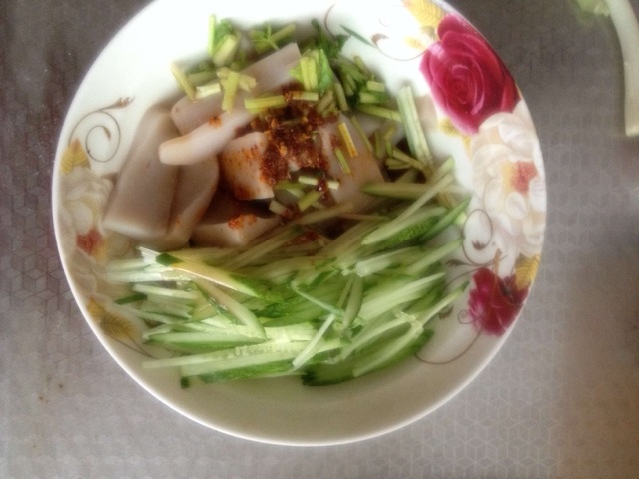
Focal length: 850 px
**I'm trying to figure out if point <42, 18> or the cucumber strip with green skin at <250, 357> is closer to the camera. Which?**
cucumber strip with green skin at <250, 357>

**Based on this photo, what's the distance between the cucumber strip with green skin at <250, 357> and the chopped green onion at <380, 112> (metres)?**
0.11

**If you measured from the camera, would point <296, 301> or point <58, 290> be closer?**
point <296, 301>

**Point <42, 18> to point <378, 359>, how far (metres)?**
0.22

